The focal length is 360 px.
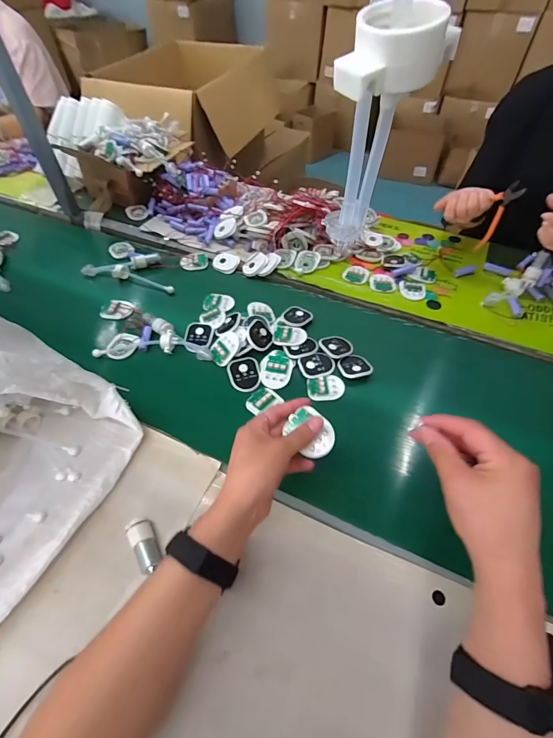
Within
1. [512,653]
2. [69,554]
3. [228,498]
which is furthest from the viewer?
[69,554]

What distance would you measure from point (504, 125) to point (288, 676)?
44.50 inches

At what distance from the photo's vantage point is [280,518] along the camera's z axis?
44.2 cm

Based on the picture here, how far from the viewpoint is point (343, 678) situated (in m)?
0.357

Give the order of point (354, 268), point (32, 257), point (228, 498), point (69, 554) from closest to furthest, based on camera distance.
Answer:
point (228, 498)
point (69, 554)
point (354, 268)
point (32, 257)

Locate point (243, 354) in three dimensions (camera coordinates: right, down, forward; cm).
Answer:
(-5.6, -2.5, 61.3)

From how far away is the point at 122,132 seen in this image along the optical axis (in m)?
0.927

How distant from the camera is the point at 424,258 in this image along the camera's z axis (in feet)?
2.648

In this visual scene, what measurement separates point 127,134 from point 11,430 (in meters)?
0.793

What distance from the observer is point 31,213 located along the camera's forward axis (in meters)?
1.029

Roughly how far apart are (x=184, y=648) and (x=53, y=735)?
0.100 meters

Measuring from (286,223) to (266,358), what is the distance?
1.147ft

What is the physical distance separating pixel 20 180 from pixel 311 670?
140.4 centimetres

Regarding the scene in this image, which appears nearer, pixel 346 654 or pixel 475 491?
pixel 475 491

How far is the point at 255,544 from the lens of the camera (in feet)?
1.383

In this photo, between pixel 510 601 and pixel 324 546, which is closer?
pixel 510 601

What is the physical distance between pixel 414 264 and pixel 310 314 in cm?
28.0

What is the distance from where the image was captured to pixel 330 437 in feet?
1.368

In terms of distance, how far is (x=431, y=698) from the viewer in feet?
1.091

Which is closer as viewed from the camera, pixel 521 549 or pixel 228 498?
pixel 521 549

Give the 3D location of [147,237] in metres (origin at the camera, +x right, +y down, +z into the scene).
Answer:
(-0.317, -0.322, 0.885)

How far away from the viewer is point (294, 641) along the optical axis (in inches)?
14.82

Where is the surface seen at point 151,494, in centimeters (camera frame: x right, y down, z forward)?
(-15.8, 15.8, 45.4)
